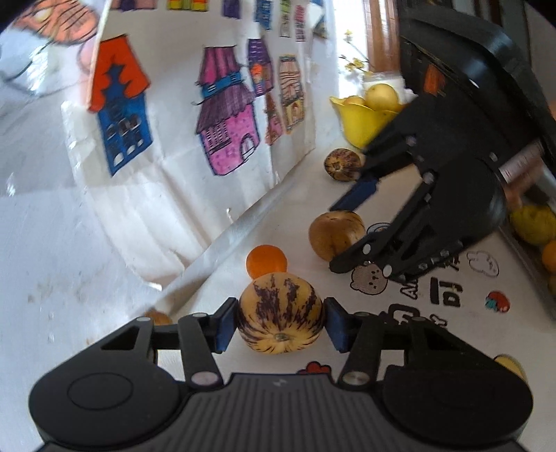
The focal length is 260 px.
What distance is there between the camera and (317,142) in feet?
1.388

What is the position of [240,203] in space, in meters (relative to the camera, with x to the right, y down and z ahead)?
(-0.035, -0.034, 0.225)

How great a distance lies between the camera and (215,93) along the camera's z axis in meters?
0.174

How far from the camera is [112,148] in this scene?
0.377ft

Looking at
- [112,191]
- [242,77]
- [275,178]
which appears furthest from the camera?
[275,178]

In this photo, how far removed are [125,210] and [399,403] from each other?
0.154m

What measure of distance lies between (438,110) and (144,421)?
0.211 meters

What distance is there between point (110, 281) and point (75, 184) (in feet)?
0.208

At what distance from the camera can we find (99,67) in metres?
0.086

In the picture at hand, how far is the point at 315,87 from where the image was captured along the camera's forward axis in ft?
1.244

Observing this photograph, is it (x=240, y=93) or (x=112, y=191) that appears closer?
(x=112, y=191)

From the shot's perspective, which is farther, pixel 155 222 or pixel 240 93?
pixel 240 93

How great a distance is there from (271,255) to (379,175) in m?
0.110

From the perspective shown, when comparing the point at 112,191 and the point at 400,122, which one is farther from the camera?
the point at 400,122

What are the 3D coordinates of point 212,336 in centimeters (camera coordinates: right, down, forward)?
(-2.8, 3.9, 9.9)

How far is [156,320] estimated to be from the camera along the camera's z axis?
0.151 m

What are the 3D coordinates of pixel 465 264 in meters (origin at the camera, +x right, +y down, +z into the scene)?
(0.181, 0.022, 0.205)

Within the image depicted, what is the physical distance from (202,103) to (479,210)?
7.47 inches

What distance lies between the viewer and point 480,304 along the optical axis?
16.5cm

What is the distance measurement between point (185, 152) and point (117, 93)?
0.225ft

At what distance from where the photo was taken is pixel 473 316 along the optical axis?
0.515ft

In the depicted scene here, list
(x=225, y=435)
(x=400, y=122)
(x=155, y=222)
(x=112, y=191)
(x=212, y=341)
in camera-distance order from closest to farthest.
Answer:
(x=225, y=435) → (x=212, y=341) → (x=112, y=191) → (x=155, y=222) → (x=400, y=122)

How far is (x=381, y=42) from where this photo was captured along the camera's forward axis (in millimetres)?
411
